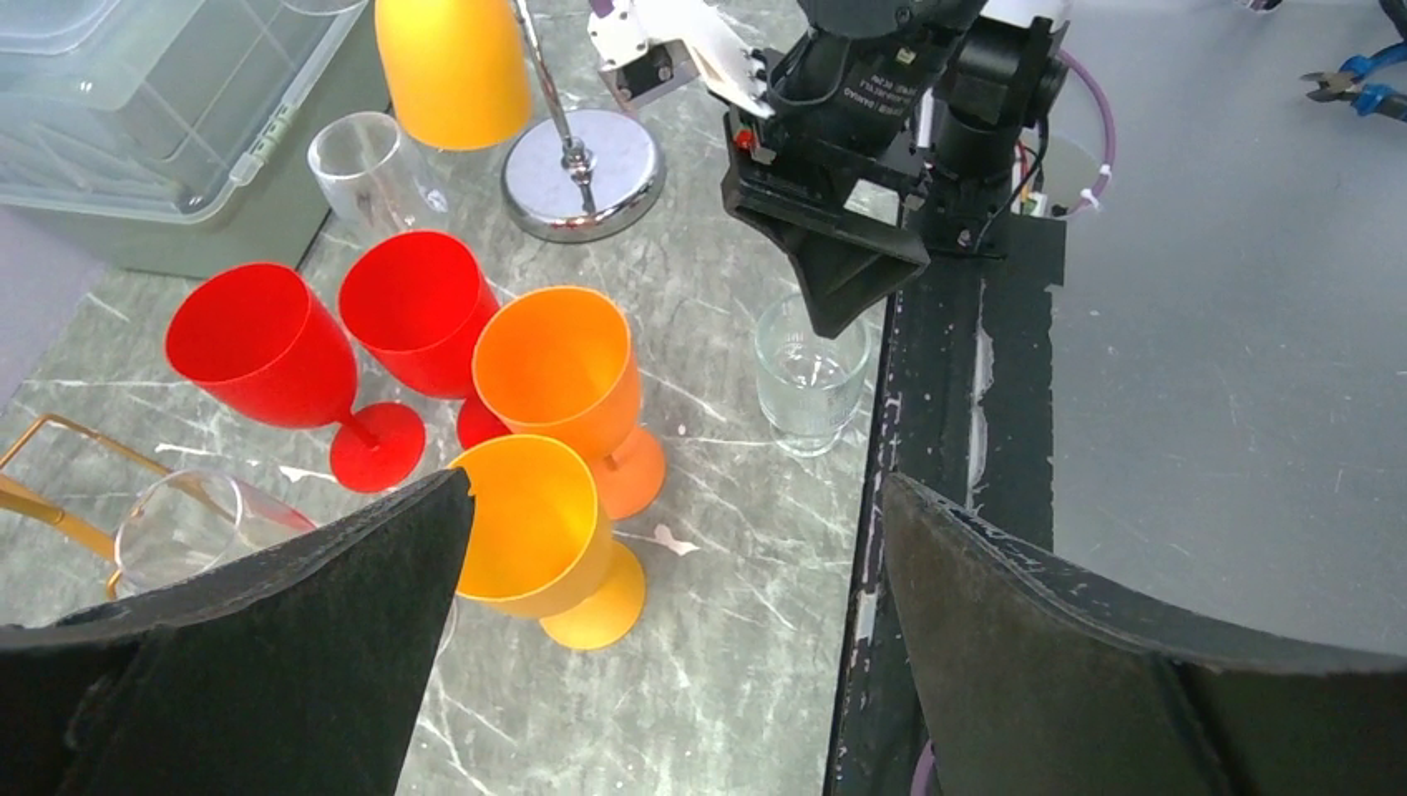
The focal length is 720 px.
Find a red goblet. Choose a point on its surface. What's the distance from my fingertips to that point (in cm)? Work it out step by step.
Where the fingertips would meet: pixel (672, 487), depth ≈ 14.9 cm
Red goblet: pixel (256, 339), depth ≈ 44.1 cm
Ahead = object depth - fingertip depth = 44.1 - 14.9 = 29.2 cm
Right of the fingertips ≈ -27.0 cm
Down from the fingertips ≈ -5.7 cm
Total distance = √(ahead² + right² + down²) = √(29.2² + (-27.0)² + (-5.7)²) = 40.2 cm
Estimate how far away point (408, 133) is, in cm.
43.3
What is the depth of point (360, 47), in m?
0.64
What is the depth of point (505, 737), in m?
0.44
